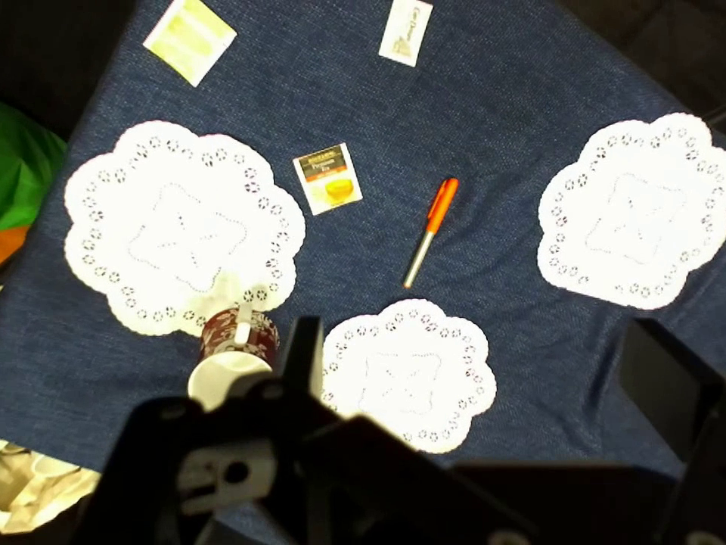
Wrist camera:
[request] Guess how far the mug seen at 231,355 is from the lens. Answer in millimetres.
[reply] 566mm
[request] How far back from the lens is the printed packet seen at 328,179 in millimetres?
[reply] 588mm
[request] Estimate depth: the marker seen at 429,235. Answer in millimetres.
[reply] 630mm
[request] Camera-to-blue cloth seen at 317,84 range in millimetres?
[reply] 547mm
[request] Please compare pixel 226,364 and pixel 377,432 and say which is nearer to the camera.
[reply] Pixel 377,432
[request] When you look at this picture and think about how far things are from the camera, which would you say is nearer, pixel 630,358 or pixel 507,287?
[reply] Pixel 630,358
